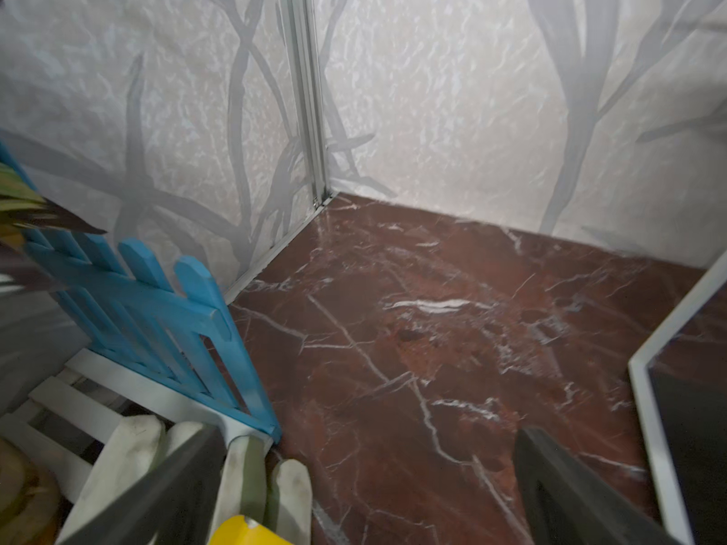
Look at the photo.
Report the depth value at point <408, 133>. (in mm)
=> Relative to the camera, point <408, 133> sits at a depth of 467 mm.
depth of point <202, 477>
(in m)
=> From the lens, point <202, 477> is about 0.080 m away.
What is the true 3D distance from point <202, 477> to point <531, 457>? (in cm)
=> A string stretched from point <202, 477> to point <531, 457> would measure 8.5 cm.
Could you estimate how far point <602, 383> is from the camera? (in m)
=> Point <602, 383> lies at roughly 0.275 m from the camera.
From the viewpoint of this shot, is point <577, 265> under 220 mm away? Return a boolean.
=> false
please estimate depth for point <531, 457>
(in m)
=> From the viewpoint of this photo, point <531, 457> is 0.077 m away.
